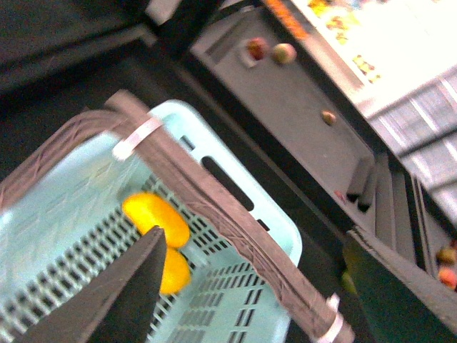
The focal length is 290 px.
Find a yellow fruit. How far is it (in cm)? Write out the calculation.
Position in the image: (148, 211)
Endpoints: (131, 195), (182, 246)
Apparent size = √((182 - 131)² + (246 - 195)²) = 72 px
True size ≈ 11.6 cm
Distance = focal length × true size / apparent size = 290 × 11.6 / 72 = 46.7 cm
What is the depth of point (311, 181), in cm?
82.9
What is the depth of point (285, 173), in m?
0.831
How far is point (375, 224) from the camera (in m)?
1.079
